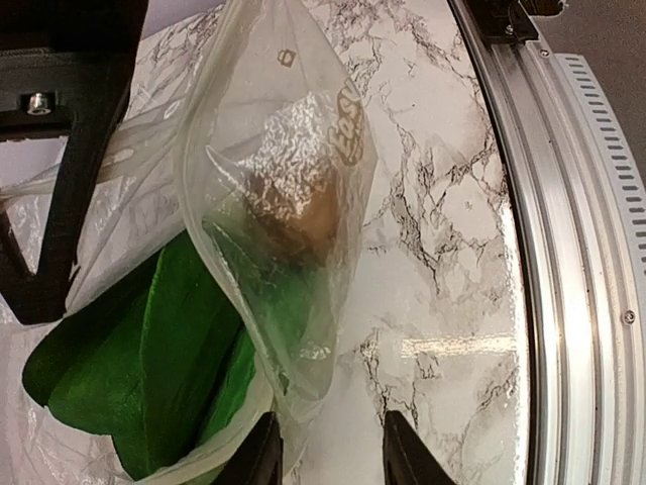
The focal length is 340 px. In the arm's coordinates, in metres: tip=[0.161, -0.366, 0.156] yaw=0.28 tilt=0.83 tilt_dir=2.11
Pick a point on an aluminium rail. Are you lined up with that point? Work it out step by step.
Aluminium rail: pixel (565, 254)
Spot straight below the gripper: (388, 395)
Offset right in the picture ≈ 0.145 m
Offset up in the picture ≈ 0.089 m
Picture right, in the arm's axes = (cos(yaw), sin(yaw)) = (cos(0.28), sin(0.28)) = (0.961, 0.276)
Picture up, in the arm's axes = (-sin(yaw), cos(yaw)) = (-0.276, 0.961)
Move = offset right × picture right + offset up × picture up = 0.145 × (0.961, 0.276) + 0.089 × (-0.276, 0.961) = (0.115, 0.126) m
Goal = tip + move = (0.161, -0.366) + (0.115, 0.126) = (0.276, -0.240) m
Distance to move = √(0.115² + 0.126²) = 0.171 m
Lined up (within 0.02 m)? 0.171 ≥ 0.02, so no
